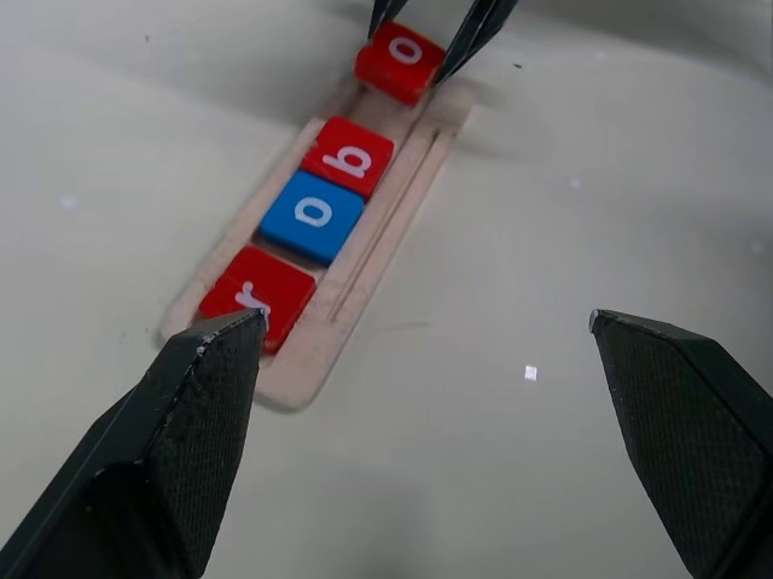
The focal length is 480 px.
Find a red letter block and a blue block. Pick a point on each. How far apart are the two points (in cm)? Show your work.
Red letter block: pixel (401, 60), depth: about 20.6 cm
Blue block: pixel (315, 214), depth: about 18.4 cm
Gap in the image plane: about 7.8 cm
Depth gap = 20.6 - 18.4 = 2.2 cm
Distance = sqrt(gap in the image plane^2 + depth gap^2) = sqrt(7.8^2 + 2.2^2) = 8.1 cm
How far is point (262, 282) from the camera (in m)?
0.169
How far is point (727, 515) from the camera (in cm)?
6.3
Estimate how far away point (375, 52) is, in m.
0.204
